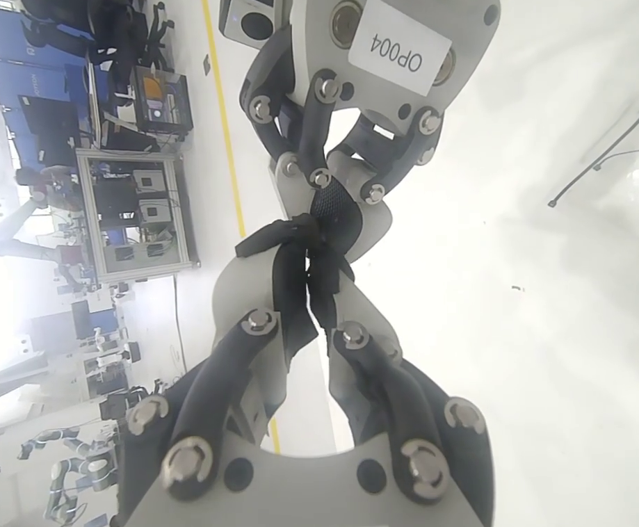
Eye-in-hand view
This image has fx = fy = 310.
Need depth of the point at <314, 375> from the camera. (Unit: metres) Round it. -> The depth is 1.94m.
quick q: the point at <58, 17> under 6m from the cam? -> Yes
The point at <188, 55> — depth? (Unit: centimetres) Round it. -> Around 261cm.
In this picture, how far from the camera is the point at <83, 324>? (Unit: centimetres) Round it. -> It's 448cm away.
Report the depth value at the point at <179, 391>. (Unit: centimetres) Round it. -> Close to 8cm.
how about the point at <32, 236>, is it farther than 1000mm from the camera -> Yes
